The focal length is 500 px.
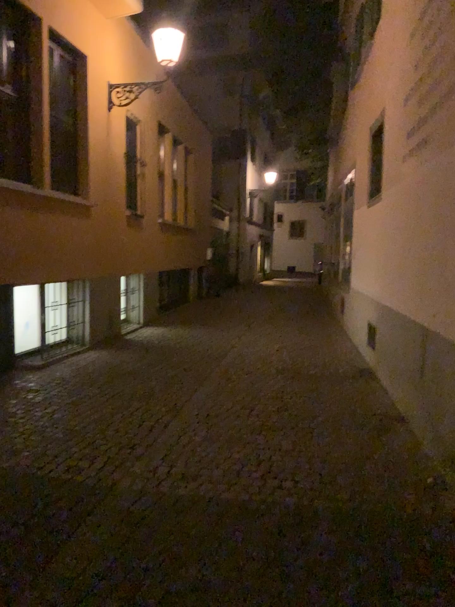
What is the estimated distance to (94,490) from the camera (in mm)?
3211

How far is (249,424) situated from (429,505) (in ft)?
5.75

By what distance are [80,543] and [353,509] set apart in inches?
61.0

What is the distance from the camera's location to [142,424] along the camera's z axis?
436 centimetres

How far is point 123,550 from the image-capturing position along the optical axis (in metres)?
2.60

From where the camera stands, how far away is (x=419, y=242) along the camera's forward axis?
4.04m

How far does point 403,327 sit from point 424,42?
2.32 m

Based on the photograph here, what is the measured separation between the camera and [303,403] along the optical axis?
4984mm

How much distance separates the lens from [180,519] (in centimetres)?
289

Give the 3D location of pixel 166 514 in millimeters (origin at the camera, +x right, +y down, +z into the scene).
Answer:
(-355, 1275, 2955)

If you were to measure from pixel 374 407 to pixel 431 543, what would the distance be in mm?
2239

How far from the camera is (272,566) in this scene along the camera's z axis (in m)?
2.44

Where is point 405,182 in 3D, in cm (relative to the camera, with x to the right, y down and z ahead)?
(157, -100, 443)

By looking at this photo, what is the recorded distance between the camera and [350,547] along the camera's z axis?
2.59 meters

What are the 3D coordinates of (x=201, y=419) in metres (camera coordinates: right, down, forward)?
(-0.22, 1.10, 4.50)

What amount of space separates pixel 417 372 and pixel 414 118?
208 cm

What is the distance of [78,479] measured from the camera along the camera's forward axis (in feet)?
11.0
